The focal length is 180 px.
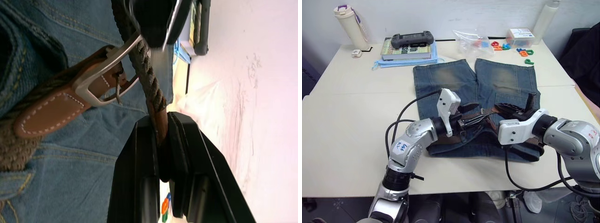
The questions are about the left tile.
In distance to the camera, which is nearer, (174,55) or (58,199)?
(58,199)

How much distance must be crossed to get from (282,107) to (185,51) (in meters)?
0.36

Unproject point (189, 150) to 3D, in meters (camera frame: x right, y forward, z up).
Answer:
(0.014, 0.065, -0.014)

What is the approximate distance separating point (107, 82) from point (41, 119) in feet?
0.18

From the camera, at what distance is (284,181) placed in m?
0.58

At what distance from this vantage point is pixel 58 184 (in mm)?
191

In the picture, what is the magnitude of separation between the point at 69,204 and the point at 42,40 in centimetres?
17.5

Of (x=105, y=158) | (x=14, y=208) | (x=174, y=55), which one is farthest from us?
(x=174, y=55)

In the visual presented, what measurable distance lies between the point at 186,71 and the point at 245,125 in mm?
287

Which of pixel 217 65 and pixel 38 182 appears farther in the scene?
pixel 217 65

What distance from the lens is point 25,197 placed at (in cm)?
15.8

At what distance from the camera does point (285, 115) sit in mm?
586

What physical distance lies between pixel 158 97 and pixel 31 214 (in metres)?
0.18

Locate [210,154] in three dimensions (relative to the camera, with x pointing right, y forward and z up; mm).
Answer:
(22, 65, -16)

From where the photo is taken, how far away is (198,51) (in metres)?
0.60

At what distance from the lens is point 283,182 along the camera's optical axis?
0.58m

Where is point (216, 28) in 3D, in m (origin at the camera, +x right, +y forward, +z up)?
(0.252, 0.678, 0.304)

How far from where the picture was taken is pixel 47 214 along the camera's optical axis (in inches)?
7.17

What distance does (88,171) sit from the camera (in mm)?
230

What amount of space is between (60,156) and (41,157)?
23mm

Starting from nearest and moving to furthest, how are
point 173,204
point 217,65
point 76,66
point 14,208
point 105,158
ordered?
1. point 173,204
2. point 76,66
3. point 14,208
4. point 105,158
5. point 217,65

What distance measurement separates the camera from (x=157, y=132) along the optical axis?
2.88 inches

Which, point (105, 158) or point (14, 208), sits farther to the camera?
point (105, 158)
